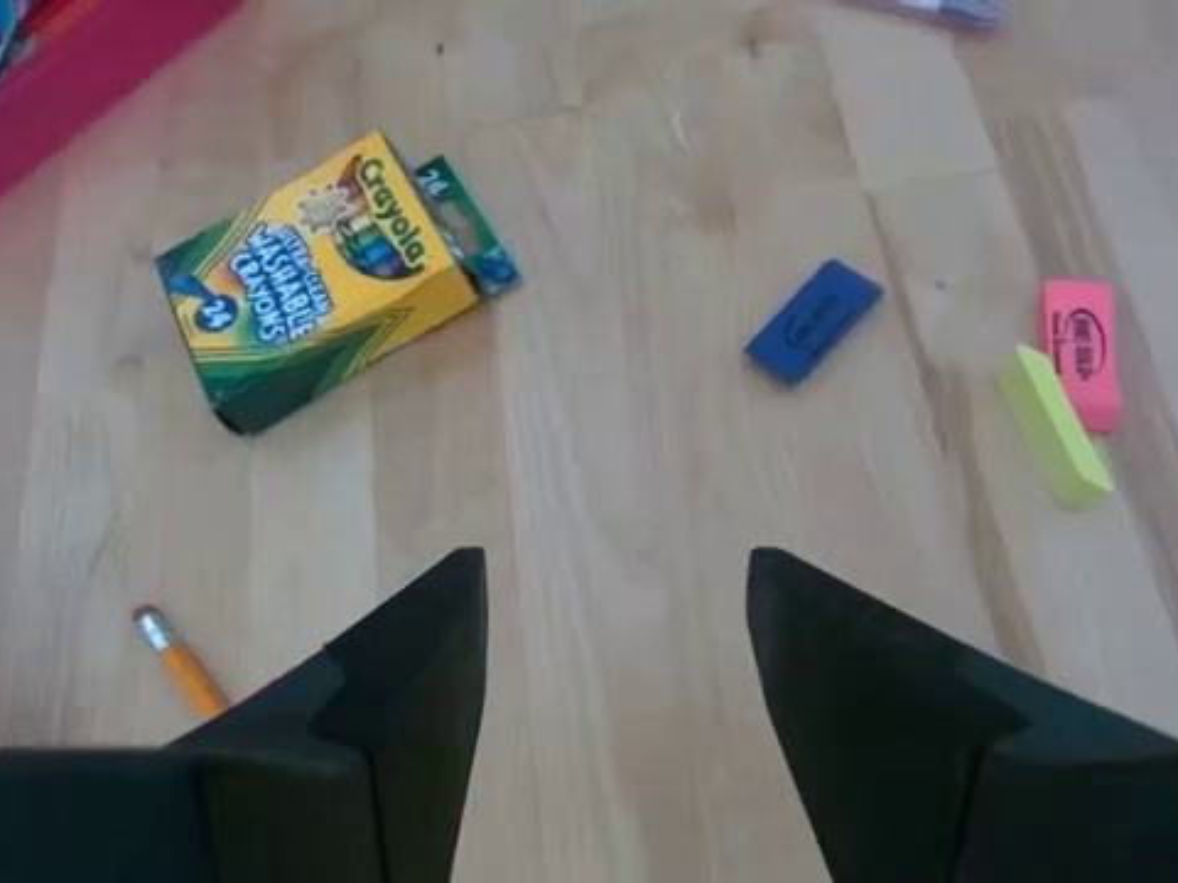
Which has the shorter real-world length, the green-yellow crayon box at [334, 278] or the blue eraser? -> the blue eraser
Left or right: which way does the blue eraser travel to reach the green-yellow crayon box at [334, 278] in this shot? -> left
